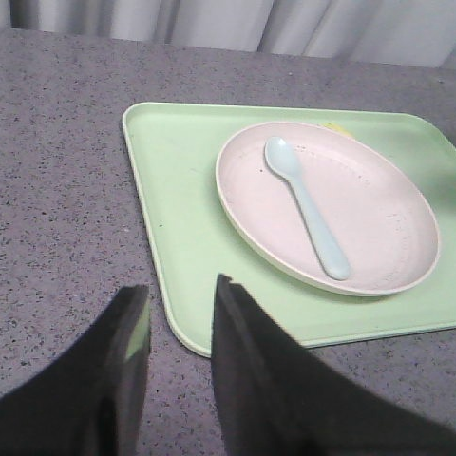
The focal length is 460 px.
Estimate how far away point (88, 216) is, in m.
0.364
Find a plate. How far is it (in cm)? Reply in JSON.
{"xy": [377, 214], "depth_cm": 43.1}
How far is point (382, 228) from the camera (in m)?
0.419
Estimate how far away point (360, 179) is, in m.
0.456
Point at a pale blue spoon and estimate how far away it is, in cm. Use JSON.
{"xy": [280, 157], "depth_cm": 44.5}
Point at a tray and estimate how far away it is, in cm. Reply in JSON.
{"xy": [175, 142], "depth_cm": 44.7}
